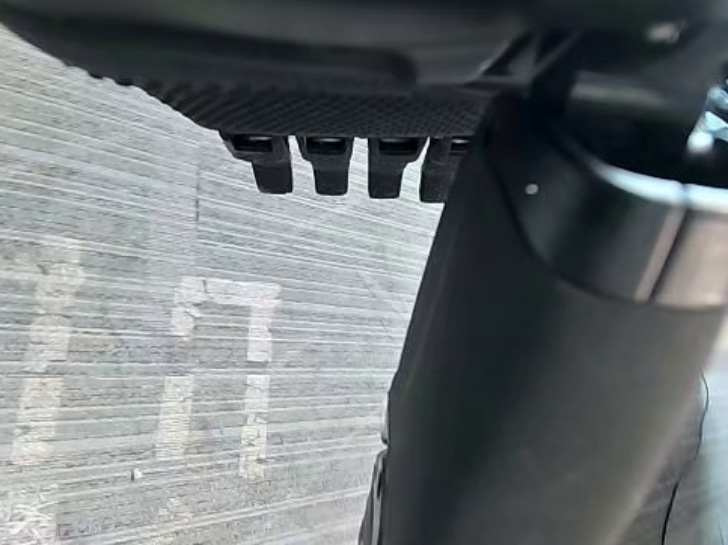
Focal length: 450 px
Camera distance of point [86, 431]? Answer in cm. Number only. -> 55.7
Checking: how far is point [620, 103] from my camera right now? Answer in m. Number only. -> 0.048
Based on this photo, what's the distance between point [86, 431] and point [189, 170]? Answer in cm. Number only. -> 38.5
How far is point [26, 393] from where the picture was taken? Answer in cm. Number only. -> 52.6
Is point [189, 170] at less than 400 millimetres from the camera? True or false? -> False
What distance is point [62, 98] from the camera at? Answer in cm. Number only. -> 60.2
